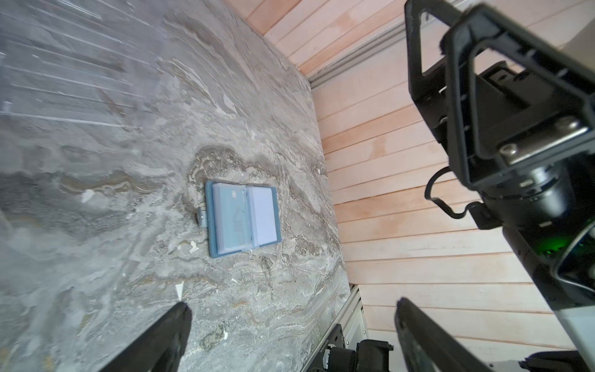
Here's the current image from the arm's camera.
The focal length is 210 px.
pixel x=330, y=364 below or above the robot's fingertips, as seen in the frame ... below
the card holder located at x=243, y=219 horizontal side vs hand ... left
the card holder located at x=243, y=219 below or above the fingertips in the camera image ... above
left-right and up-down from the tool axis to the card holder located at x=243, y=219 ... 7.4 cm to the left, then 10.0 cm down
